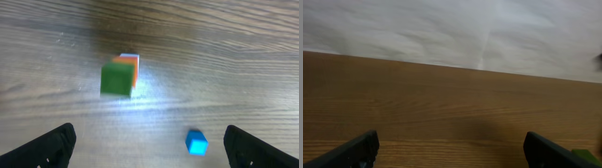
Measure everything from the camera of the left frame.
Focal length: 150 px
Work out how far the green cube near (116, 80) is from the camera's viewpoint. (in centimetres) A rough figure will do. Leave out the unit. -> 13
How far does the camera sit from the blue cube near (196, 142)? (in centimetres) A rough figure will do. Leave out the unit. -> 24
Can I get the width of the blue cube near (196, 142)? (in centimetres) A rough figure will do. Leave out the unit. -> 4
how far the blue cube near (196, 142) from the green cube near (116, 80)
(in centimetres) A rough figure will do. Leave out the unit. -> 18
